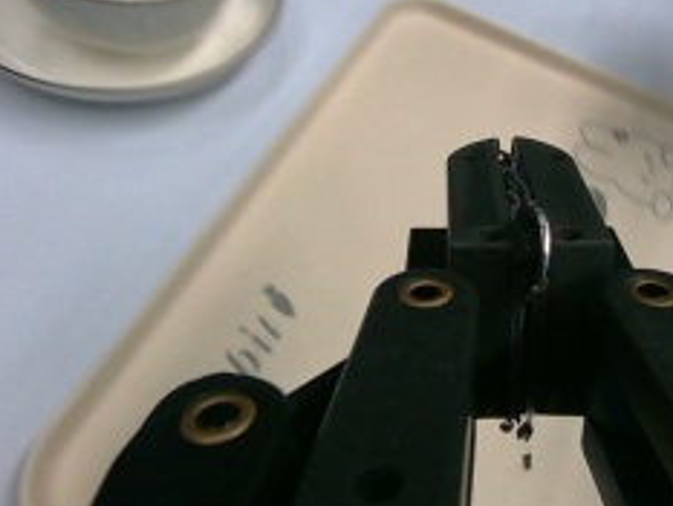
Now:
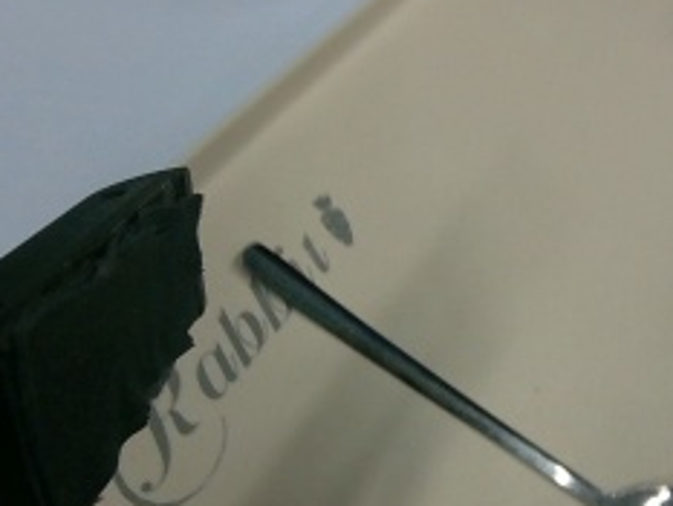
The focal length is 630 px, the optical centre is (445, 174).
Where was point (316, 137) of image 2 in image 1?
[257, 243]
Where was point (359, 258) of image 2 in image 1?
[302, 326]
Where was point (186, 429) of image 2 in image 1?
hidden
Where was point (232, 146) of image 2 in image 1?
[197, 262]
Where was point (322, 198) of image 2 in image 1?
[267, 286]
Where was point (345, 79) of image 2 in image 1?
[272, 195]
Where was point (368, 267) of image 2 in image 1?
[307, 330]
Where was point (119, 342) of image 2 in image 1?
on the gripper
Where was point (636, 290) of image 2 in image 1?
hidden
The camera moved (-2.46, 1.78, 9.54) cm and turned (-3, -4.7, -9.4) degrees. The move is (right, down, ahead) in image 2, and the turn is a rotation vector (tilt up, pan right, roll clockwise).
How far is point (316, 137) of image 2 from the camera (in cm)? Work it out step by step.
In image 1: (257, 243)
Lens distortion: small
Without the rotation = (257, 243) rotated by (3, 4.7, 9.4) degrees = (307, 182)
Shift in y = 182 − 137 = 45 px
Pixels from centre = 182 − 174 = 8 px
Depth = (focal length × move down − pixels from centre × move ahead) / shift = (630 × 1.78 − 8 × 9.54) / 45 = (1121.4 − 76.32) / 45 = 1045.08 / 45 = 23.2 cm
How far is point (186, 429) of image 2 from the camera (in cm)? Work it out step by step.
In image 1: hidden, so can't triangulate
Depth by eye ≈ 16.8 cm
